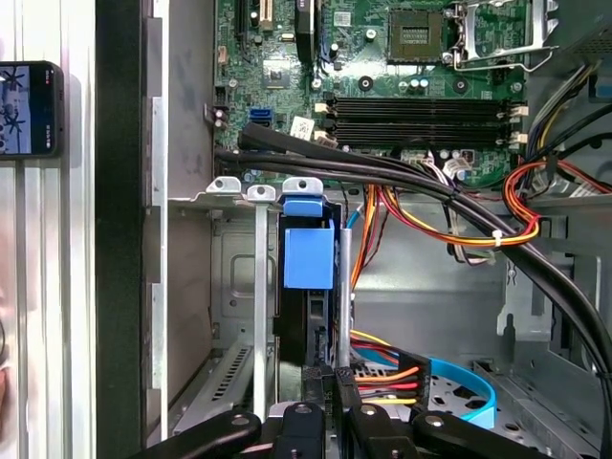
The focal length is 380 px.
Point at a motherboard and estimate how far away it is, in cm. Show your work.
Location: (358, 76)
Endpoints: (215, 83), (523, 95)
Span in the image = sqrt((523 - 215)^2 + (95 - 83)^2) = 308 px
Real span ≈ 24.6 cm
Depth = focal length * real span / span in the image = 380 * 24.6 / 308 = 30.4 cm
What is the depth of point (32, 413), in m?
0.334
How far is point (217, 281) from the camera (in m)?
0.323
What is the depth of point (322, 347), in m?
0.171
